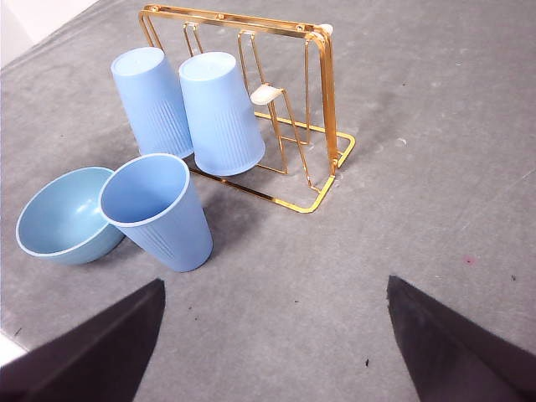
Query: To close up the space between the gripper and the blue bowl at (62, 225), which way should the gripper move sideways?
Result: left
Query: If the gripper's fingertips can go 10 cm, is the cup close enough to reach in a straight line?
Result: nope
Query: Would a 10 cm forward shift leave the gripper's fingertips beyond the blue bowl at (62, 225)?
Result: nope
